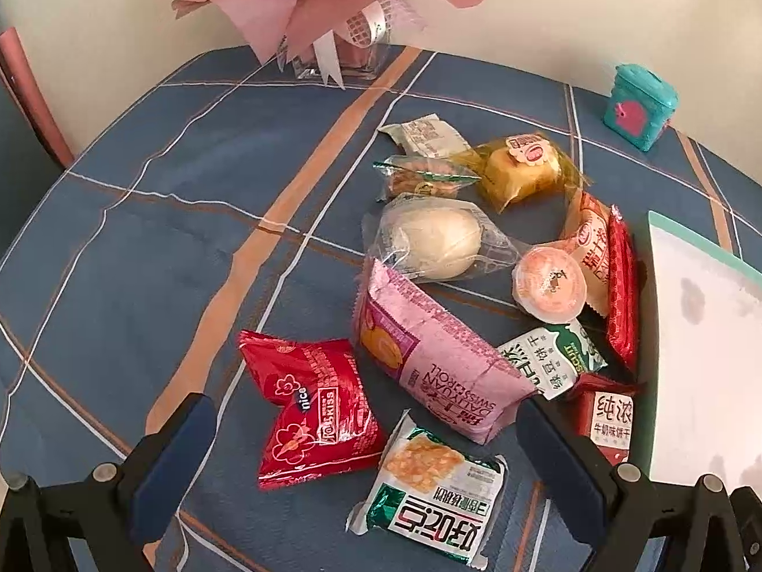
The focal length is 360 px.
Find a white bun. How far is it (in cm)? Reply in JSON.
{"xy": [431, 242], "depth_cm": 19.4}
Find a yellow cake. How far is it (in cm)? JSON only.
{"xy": [525, 167], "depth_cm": 23.5}
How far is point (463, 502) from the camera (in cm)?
14.2
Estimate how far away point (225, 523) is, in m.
0.158
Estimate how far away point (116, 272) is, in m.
0.250
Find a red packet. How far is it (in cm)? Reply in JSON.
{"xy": [317, 412], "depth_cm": 15.2}
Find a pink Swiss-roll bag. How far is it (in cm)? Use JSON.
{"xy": [435, 360], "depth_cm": 15.1}
